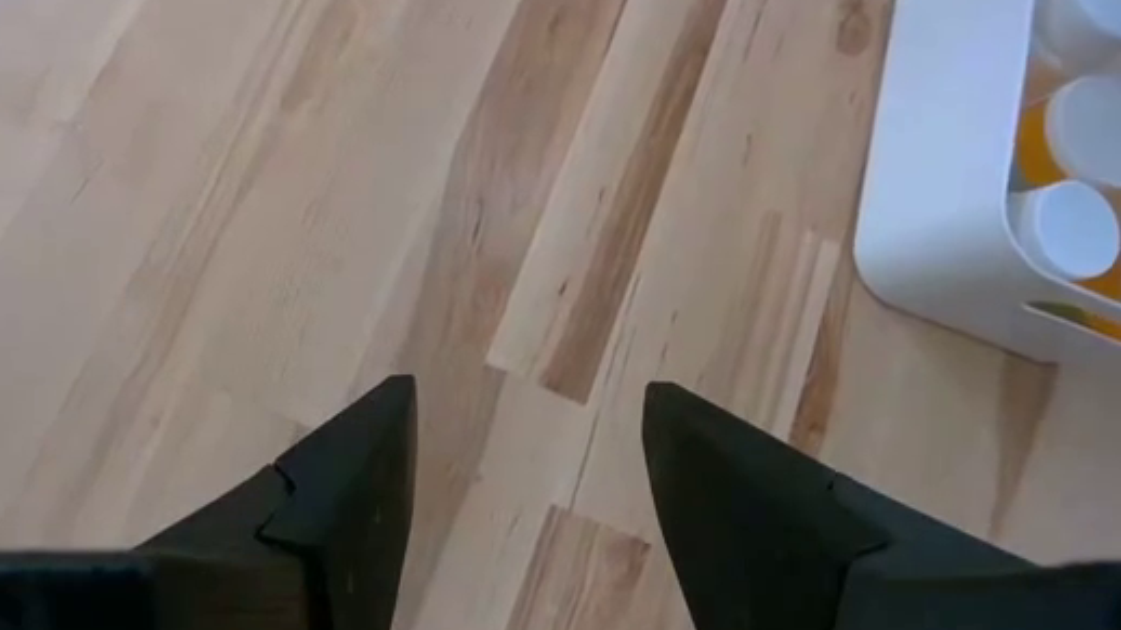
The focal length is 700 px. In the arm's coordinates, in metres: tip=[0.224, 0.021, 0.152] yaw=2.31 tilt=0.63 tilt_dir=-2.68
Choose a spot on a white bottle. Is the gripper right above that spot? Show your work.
White bottle: at (1100, 11)
Spot straight below the gripper: (424, 453)
Error right in the picture ≈ 0.250 m
Error up in the picture ≈ 0.164 m
Picture right, in the arm's axes = (cos(yaw), sin(yaw)) = (cos(2.31), sin(2.31)) = (-0.674, 0.739)
Picture up, in the arm's axes = (-sin(yaw), cos(yaw)) = (-0.739, -0.674)
Move = error right × picture right + error up × picture up = 0.250 × (-0.674, 0.739) + 0.164 × (-0.739, -0.674) = (-0.290, 0.074) m
Goal = tip + move = (0.224, 0.021) + (-0.290, 0.074) = (-0.066, 0.095) m
Length of the move = √((-0.290)² + 0.074²) = 0.299 m
Lined up (within 0.02 m)? 0.299 ≥ 0.02, so no
